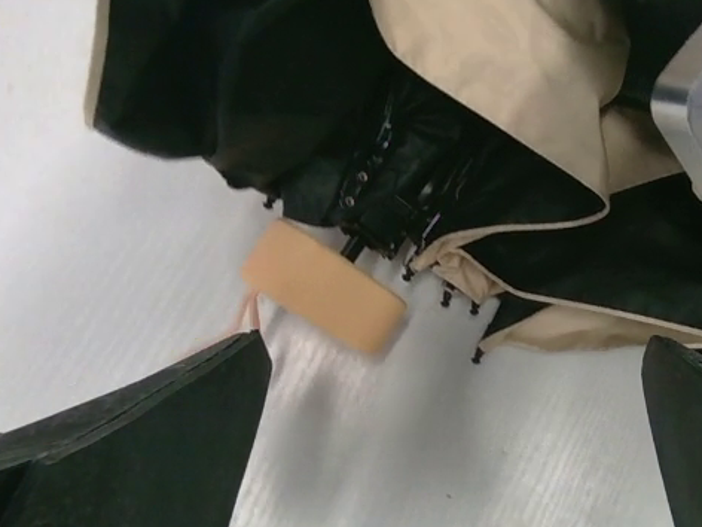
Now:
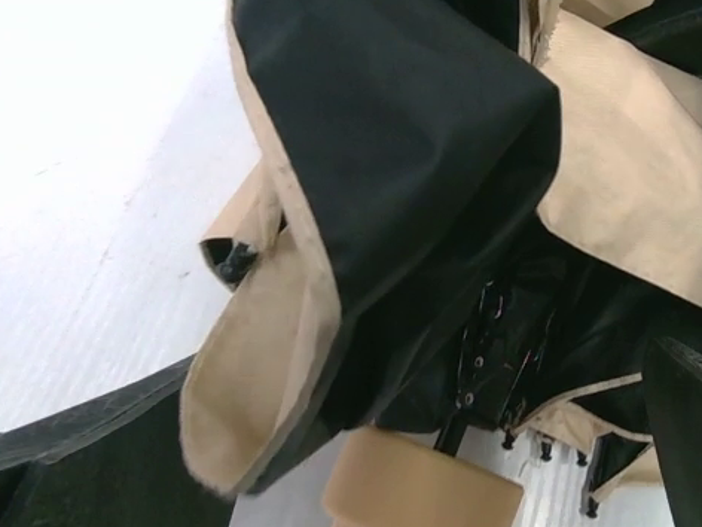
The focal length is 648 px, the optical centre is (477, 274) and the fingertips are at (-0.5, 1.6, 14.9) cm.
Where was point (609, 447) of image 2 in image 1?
[502, 307]
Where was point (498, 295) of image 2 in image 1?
[389, 132]
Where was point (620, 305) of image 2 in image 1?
[506, 176]
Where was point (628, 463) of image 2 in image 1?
[514, 322]
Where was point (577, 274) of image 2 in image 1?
[477, 144]
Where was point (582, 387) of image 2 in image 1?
[463, 231]
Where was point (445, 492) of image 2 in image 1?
[335, 283]
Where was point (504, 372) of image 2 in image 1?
[398, 204]
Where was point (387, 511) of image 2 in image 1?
[287, 287]
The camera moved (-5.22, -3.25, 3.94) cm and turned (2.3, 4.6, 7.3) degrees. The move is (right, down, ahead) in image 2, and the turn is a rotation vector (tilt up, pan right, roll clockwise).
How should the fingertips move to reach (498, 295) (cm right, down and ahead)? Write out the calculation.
Match in image 1: (389, 132)
Lens distortion: small
Without the rotation = (389, 132) rotated by (-2.3, -4.6, -7.3) degrees = (320, 173)
Parallax in x = 320 − 498 = -178 px
Pixels from centre = 320 − 477 = -157 px
Depth = (focal length × move right − pixels from centre × move ahead) ÷ parallax = (648 × (-5.22) − (-157) × 3.94) ÷ (-178) = (-3382.56 − (-618.58)) ÷ (-178) = -2763.98 ÷ (-178) = 15.5 cm
Right of the camera = (x − centre x) × depth ÷ focal length = (498 − 477) × 15.5 ÷ 648 = 0.5 cm
Down from the camera = (y − centre y) × depth ÷ focal length = (295 − 274) × 15.5 ÷ 648 = 0.5 cm
Offset = (right, down, depth) − fingertips = (0.5, 0.5, 15.5) − (-0.5, 1.6, 14.9) = (1.0, -1.1, 0.6) cm
Between the fingers? maybe
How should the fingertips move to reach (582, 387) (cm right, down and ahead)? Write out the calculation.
Match in image 1: (463, 231)
Lens distortion: small
Without the rotation = (463, 231) rotated by (-2.3, -4.6, -7.3) degrees = (407, 262)
Parallax in x = 407 − 582 = -175 px
Pixels from centre = 407 − 477 = -70 px
Depth = (focal length × move right − pixels from centre × move ahead) ÷ parallax = (648 × (-5.22) − (-70) × 3.94) ÷ (-175) = (-3382.56 − (-275.8)) ÷ (-175) = -3106.76 ÷ (-175) = 17.8 cm
Right of the camera = (x − centre x) × depth ÷ focal length = (582 − 477) × 17.8 ÷ 648 = 2.9 cm
Down from the camera = (y − centre y) × depth ÷ focal length = (387 − 274) × 17.8 ÷ 648 = 3.1 cm
Offset = (right, down, depth) − fingertips = (2.9, 3.1, 17.8) − (-0.5, 1.6, 14.9) = (3.4, 1.5, 2.9) cm
Between the fingers? no
